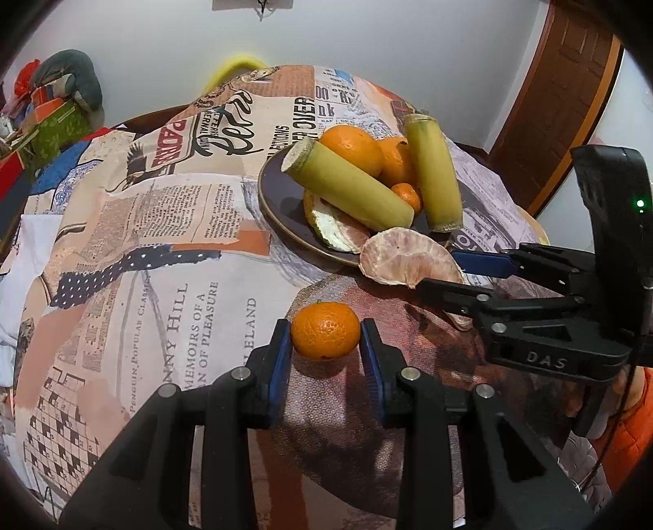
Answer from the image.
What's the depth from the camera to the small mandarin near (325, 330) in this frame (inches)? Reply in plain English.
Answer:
I'd say 4.2 in.
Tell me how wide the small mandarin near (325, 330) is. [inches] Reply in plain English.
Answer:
Probably around 1.2 in.
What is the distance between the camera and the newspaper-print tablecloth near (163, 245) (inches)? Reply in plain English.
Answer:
I'd estimate 6.4 in.
